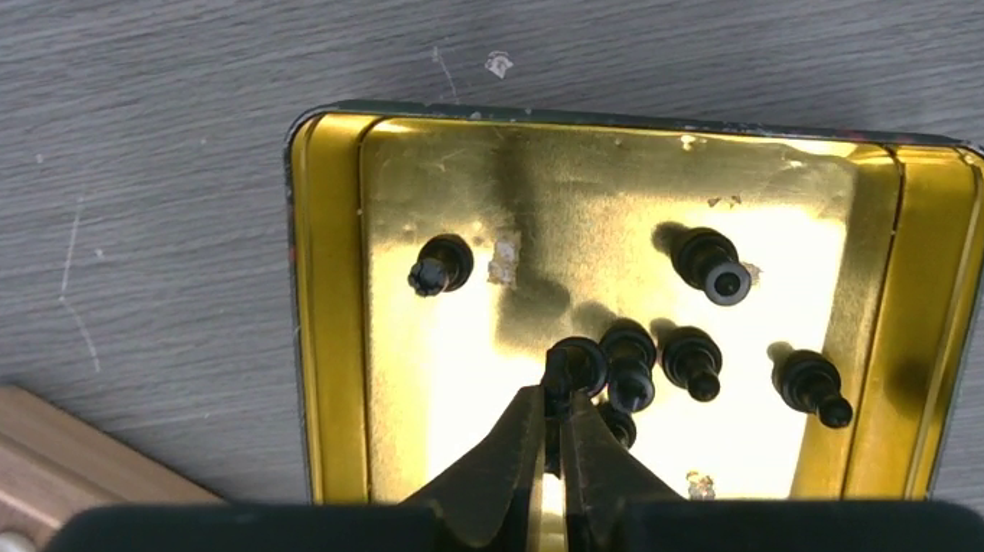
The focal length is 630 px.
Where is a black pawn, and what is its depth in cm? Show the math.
Position in the image: (805, 375)
Edge pixels: (798, 409), (837, 371)
Size in the image = sqrt((837 - 798)^2 + (409 - 371)^2) = 54 px
Real size ≈ 1.8 cm
Depth = focal length * real size / size in the image = 630 * 1.8 / 54 = 21.0 cm
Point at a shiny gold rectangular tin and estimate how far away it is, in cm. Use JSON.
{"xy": [856, 212], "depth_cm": 19.4}
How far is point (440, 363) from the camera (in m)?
0.217
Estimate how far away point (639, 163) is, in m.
0.195
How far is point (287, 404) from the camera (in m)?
0.226
